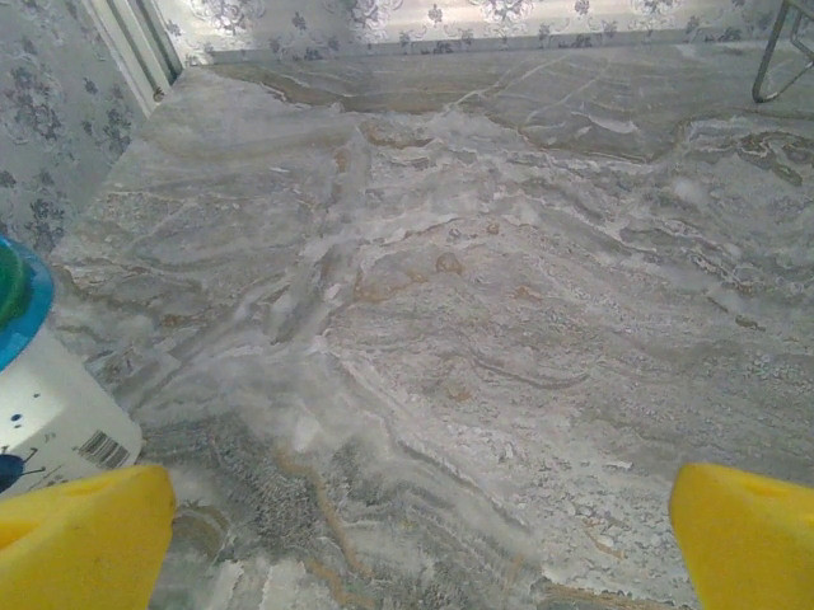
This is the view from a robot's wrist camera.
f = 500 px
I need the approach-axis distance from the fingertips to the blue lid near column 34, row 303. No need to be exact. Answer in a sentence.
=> To be level with the blue lid near column 34, row 303, the gripper must still advance 6 cm.
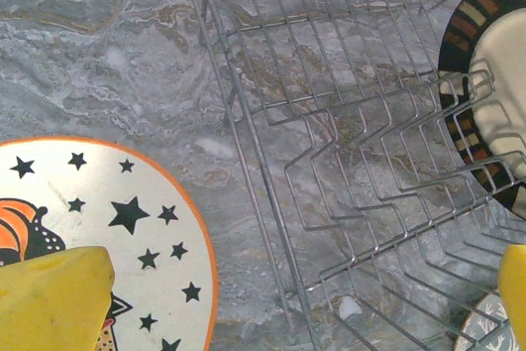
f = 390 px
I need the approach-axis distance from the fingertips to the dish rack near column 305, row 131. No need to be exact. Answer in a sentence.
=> To be level with the dish rack near column 305, row 131, the gripper must still advance 26 cm.
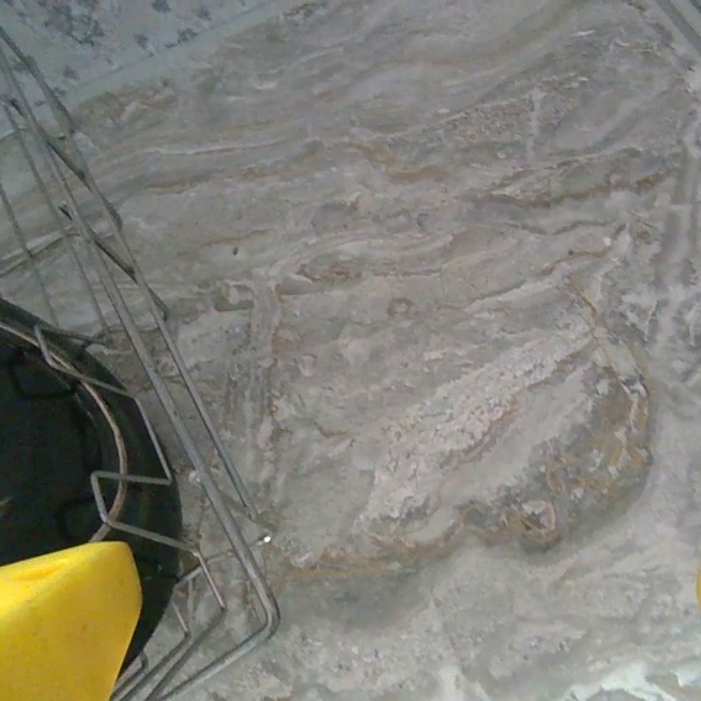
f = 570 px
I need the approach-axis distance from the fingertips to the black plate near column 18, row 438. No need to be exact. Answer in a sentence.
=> To be level with the black plate near column 18, row 438, the gripper must still advance 15 cm.
